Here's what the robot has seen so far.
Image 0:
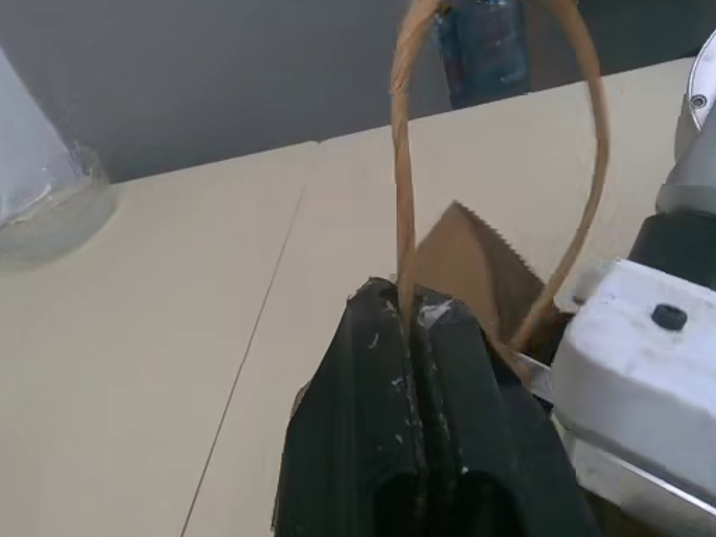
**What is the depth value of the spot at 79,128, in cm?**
75.1cm

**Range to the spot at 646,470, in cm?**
9.9cm

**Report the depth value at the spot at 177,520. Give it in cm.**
30.8cm

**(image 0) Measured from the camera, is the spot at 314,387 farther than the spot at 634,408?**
nope

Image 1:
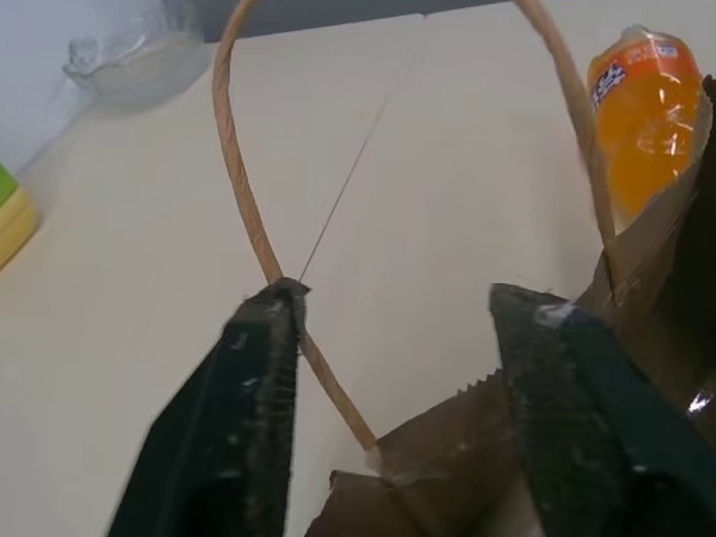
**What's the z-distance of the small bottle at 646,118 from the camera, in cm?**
26.2cm

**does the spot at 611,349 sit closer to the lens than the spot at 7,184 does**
yep

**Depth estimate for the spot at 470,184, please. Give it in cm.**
36.6cm

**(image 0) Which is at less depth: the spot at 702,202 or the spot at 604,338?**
the spot at 604,338

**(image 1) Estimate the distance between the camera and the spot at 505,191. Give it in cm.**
35.0cm

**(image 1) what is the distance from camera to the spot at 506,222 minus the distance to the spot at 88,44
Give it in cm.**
-31.9cm

